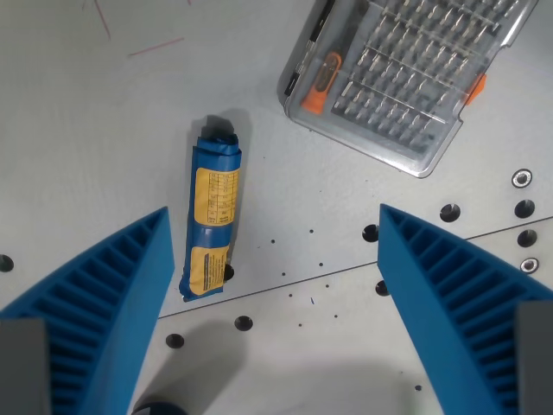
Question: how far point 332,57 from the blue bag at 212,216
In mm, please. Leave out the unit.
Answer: 156

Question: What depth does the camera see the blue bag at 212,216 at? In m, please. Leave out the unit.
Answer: 0.428

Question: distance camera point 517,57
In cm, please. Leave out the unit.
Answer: 41.1

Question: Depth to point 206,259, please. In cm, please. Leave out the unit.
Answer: 44.7

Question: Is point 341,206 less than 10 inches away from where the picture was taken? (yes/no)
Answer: no

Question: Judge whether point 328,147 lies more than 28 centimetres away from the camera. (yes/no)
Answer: yes

